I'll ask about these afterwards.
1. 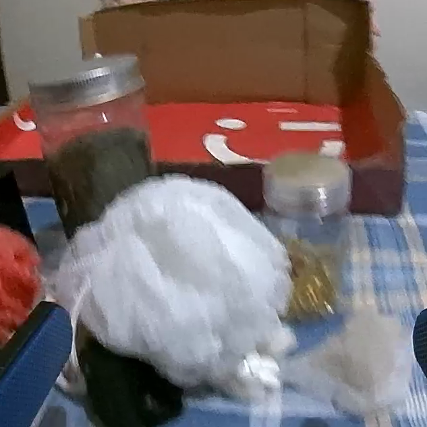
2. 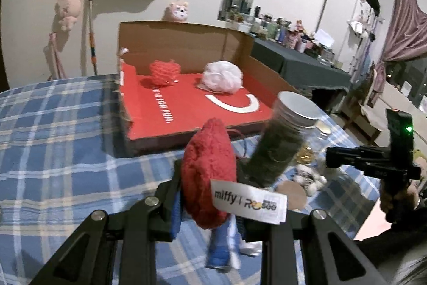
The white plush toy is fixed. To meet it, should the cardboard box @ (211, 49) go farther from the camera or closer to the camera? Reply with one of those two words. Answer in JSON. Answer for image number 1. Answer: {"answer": "closer"}
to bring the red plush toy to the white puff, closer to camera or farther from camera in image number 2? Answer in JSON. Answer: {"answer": "farther"}
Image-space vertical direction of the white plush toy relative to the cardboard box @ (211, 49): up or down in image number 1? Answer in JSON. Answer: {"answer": "down"}
